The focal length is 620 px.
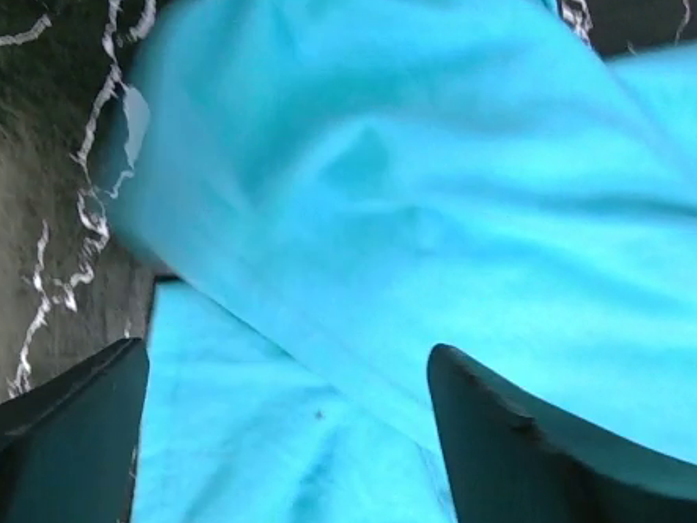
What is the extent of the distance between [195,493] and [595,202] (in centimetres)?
21.1

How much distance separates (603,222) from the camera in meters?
0.27

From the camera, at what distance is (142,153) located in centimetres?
21.5

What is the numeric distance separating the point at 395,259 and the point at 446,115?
0.198 ft

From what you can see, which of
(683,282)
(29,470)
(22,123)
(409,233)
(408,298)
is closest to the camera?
(29,470)

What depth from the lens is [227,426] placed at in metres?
0.26

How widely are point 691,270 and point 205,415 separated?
0.767 ft

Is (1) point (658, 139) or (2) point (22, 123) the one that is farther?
(1) point (658, 139)

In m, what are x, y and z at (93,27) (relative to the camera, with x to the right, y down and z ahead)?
(-0.085, -0.079, 0.200)

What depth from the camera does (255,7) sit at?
0.21 m

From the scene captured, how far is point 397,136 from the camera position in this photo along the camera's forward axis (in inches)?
9.00

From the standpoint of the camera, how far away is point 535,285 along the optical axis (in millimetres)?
287

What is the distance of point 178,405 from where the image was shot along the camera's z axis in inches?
9.70

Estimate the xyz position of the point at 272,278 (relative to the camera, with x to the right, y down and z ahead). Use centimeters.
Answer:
(-3.0, 0.7, 24.3)

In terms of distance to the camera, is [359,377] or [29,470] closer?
[29,470]

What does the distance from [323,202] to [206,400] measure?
0.10 m

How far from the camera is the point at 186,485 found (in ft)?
0.84

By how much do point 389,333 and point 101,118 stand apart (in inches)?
5.76

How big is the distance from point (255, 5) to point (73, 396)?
15.5 cm

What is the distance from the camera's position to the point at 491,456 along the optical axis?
10.8 cm

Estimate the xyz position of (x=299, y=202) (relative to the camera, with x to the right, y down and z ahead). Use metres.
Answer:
(-0.018, -0.022, 0.228)

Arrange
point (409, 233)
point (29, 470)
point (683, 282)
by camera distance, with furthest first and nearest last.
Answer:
point (683, 282) > point (409, 233) > point (29, 470)

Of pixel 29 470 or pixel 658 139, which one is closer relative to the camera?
pixel 29 470
